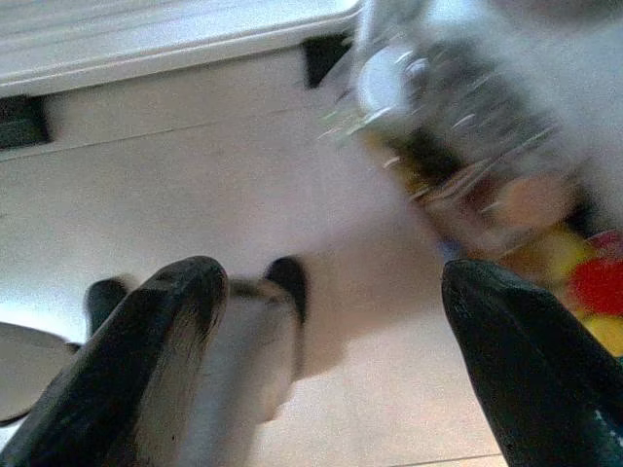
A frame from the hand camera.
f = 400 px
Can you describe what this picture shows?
A blurry view past two dark gripper fingers shows a pale tiled floor, a white edge with dark feet at the top, and clear plastic with colourful items on the right.

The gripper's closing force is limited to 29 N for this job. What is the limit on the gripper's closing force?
29 N

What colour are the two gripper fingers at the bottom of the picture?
The gripper fingers are black.

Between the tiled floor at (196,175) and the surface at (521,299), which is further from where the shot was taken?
the tiled floor at (196,175)

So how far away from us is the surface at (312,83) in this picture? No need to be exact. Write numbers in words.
sixty-one centimetres

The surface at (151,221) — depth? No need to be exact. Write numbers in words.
sixty-three centimetres

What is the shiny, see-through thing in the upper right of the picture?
Clear plastic with items in it

